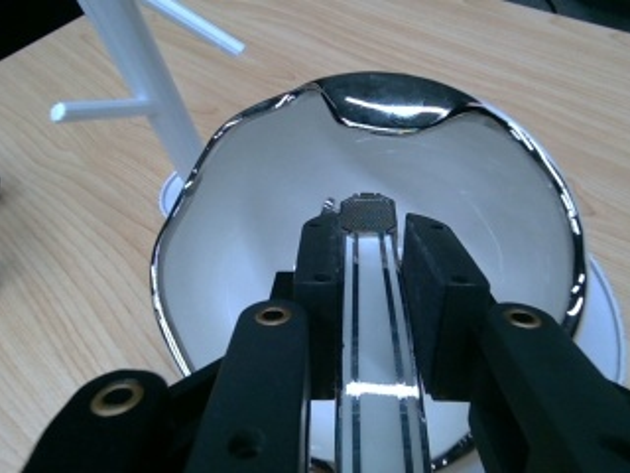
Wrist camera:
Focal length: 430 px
* **measured depth of the spot at (186, 95):** 344 mm
* **est. distance the spot at (552, 203) to the spot at (211, 36):** 136 mm
* **closer to viewer the spot at (288, 233) vs the spot at (510, 269):** the spot at (510, 269)
* **distance from camera to the spot at (109, 318):** 236 mm
* **the spot at (552, 203) range from camera:** 115 mm
* **measured distance the spot at (109, 318) to the spot at (510, 269):** 204 mm
* **camera-to-spot at (552, 103) distance:** 275 mm
* **the spot at (211, 36) range from camera:** 166 mm
